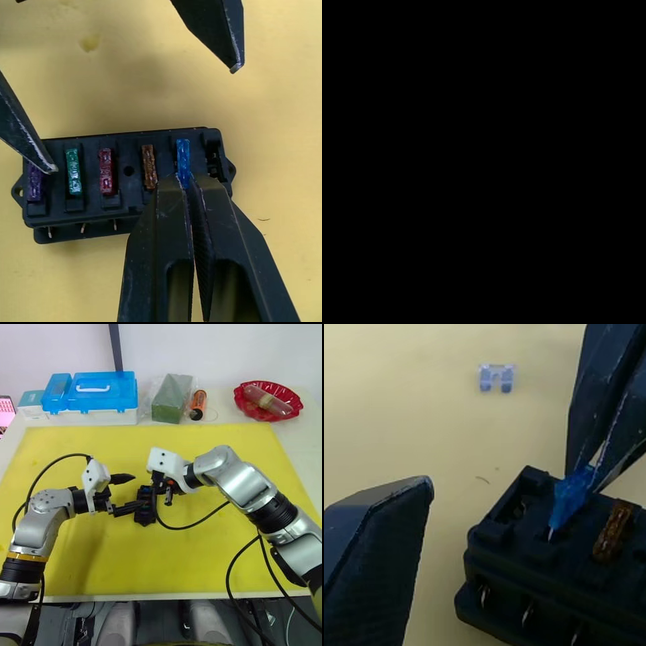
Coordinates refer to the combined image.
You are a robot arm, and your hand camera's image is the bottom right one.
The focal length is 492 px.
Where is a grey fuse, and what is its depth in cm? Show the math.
Location: (496, 381)
Opposite edges: (479, 379), (514, 379)
Span in pixels = 514 - 479 = 35 px
Real span: about 1.7 cm
Distance = focal length * real span / span in pixels = 492 * 1.7 / 35 = 23.9 cm
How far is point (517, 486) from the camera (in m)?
0.145
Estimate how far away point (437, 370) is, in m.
0.249
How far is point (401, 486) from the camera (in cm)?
9.0
